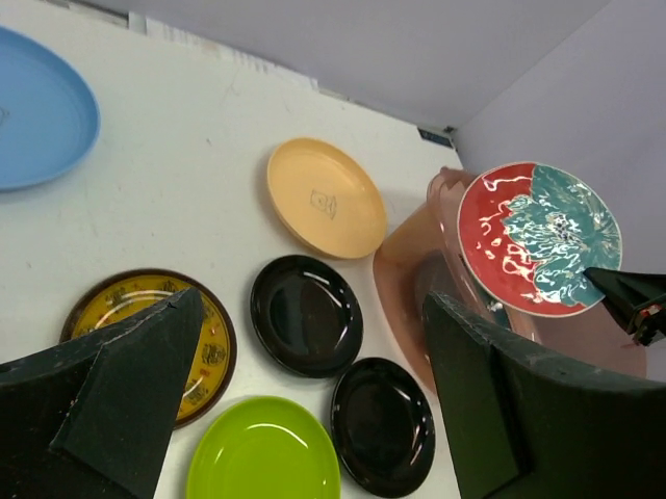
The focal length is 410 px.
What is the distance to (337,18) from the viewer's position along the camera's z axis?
65.8 centimetres

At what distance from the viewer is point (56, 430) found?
0.07m

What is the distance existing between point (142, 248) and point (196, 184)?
11.2 cm

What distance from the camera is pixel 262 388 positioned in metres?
0.42

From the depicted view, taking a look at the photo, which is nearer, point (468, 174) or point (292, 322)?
point (292, 322)

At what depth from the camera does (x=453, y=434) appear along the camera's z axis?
4.48 inches

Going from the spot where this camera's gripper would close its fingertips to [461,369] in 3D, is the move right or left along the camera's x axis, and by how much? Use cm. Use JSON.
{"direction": "right", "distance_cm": 4.1}

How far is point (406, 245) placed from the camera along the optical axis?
546 millimetres

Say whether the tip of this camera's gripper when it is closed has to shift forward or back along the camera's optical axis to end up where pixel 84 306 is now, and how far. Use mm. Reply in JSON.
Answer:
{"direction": "forward", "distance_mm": 203}

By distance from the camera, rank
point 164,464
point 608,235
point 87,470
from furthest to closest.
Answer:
point 608,235 → point 164,464 → point 87,470

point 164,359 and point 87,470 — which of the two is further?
point 164,359

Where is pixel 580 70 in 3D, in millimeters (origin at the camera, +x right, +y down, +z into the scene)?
(490, -353, 777)

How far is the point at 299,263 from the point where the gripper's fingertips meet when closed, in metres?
0.35

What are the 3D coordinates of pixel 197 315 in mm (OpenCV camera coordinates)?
(-46, 22, 146)

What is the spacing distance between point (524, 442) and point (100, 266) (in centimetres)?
40.1

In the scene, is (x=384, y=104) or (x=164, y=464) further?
(x=384, y=104)

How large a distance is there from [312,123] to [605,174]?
53.9cm

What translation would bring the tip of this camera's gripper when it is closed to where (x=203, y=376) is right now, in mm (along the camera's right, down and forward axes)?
(-110, 100, 237)

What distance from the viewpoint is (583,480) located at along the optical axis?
0.06 m

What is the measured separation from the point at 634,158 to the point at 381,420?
63.5 centimetres

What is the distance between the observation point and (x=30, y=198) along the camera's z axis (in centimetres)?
37.9

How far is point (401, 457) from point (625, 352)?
1.320ft

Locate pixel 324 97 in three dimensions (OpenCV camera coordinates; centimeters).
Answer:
(-0.2, -28.0, 73.0)

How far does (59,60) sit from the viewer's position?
43.5cm

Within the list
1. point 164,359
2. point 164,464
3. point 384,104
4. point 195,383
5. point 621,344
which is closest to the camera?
point 164,359

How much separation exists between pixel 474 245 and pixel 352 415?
0.24 meters

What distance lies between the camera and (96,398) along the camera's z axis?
0.08 m
